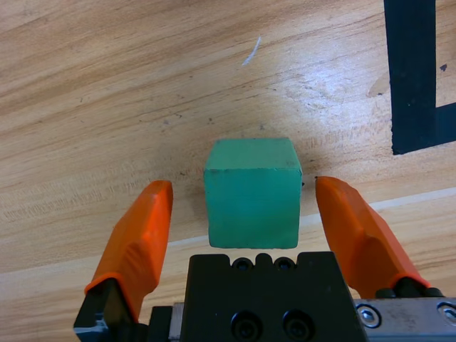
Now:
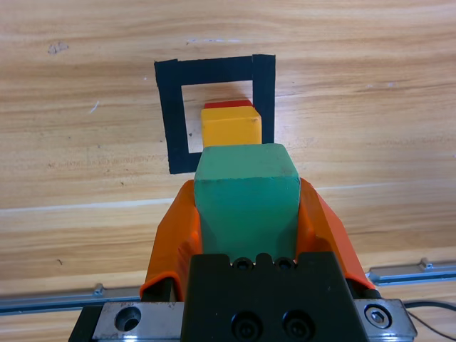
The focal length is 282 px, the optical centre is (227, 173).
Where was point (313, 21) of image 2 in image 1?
out of view
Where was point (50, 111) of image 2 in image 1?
[177, 77]
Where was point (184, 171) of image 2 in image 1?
[421, 146]
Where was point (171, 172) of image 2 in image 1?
[395, 151]
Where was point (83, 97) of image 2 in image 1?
[232, 35]
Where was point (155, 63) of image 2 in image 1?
out of view
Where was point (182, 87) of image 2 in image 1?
out of view
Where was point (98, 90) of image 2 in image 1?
[260, 13]
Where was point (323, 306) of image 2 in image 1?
on the gripper
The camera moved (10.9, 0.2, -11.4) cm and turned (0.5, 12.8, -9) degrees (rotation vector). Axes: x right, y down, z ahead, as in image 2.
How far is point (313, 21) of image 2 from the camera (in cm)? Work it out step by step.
Match in image 1: out of view, so can't triangulate
Estimated depth ≈ 22.8 cm
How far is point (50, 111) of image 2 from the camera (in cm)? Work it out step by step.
Match in image 1: (177, 77)
Lens distortion: small
Corrected for the turn = (177, 77) rotated by (-0.5, -12.8, 9) degrees = (126, 62)
Parallax in x = 126 − 50 = 76 px
Pixels from centre = 126 − 227 = -101 px
Depth = (focal length × move right − pixels from centre × move ahead) / parallax = (282 × 10.9 − (-101) × (-11.4)) / 76 = (3073.8 − 1151.4) / 76 = 1922.4 / 76 = 25.3 cm
